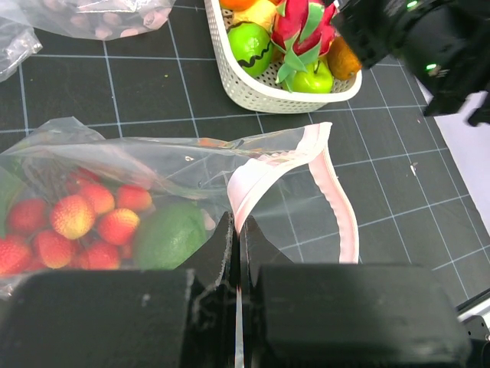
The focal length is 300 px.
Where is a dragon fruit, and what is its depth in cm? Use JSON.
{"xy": [303, 34], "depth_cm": 40.4}
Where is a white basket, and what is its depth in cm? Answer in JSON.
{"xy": [259, 93], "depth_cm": 40.8}
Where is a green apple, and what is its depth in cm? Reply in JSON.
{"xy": [315, 80], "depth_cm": 46.2}
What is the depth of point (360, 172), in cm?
53.7
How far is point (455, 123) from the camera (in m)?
0.673
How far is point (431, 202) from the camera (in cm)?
58.3
